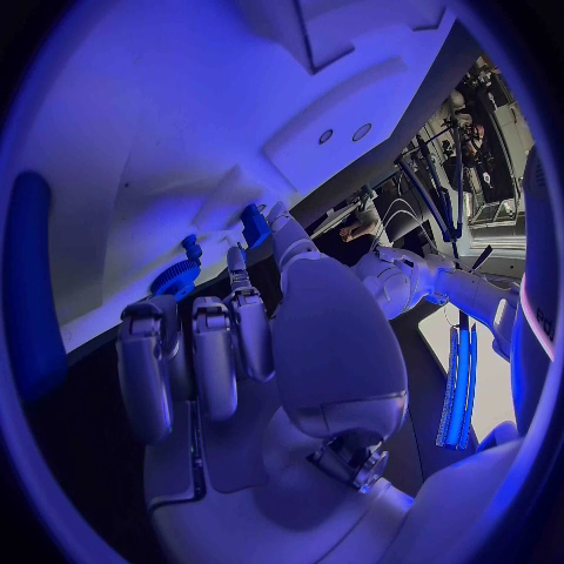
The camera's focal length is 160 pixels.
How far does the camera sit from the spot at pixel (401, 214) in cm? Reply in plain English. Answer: The camera depth at the spot at pixel (401, 214) is 111.1 cm.
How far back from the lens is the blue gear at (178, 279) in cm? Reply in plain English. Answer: Relative to the camera, the blue gear at (178, 279) sits at a depth of 14.4 cm.
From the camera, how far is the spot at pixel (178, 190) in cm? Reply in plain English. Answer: The camera sees the spot at pixel (178, 190) at a depth of 7.1 cm.
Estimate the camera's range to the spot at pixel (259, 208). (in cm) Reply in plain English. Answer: The distance between the camera and the spot at pixel (259, 208) comes out to 14.6 cm.
